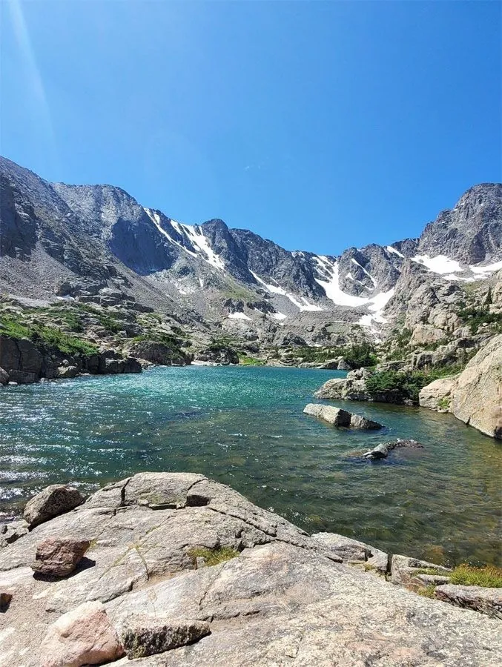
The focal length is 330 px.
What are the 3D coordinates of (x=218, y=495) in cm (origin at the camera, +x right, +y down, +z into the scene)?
(-104, 515, 1041)

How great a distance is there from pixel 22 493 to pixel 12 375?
42887 millimetres

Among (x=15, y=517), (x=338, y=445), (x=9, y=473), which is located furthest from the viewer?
(x=338, y=445)

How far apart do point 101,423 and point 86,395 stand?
54.3 feet

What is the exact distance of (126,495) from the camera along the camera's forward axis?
1052 centimetres

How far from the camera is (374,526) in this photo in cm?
1254

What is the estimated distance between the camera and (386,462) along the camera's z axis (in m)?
20.0

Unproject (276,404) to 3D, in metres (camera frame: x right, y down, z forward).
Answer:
(3.31, 9.02, 41.78)

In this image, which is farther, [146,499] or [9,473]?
[9,473]

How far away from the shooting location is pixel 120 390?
47000 millimetres

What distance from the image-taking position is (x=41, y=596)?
6281mm

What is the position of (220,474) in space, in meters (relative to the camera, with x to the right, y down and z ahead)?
(-1.59, 7.37, 17.11)

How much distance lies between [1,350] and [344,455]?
177ft

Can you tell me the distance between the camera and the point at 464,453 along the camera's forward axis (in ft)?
71.9

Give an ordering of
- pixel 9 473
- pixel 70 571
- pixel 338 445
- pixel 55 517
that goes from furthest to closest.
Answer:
pixel 338 445 > pixel 9 473 > pixel 55 517 > pixel 70 571

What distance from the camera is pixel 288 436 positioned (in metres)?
25.6

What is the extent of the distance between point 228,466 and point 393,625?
14.2 meters

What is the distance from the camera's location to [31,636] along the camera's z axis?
17.5ft

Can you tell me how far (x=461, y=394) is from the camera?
3391 centimetres

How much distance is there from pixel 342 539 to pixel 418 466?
11.5 meters

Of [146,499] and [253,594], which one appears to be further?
[146,499]

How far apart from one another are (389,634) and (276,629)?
160 centimetres

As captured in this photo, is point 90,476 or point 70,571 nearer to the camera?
point 70,571
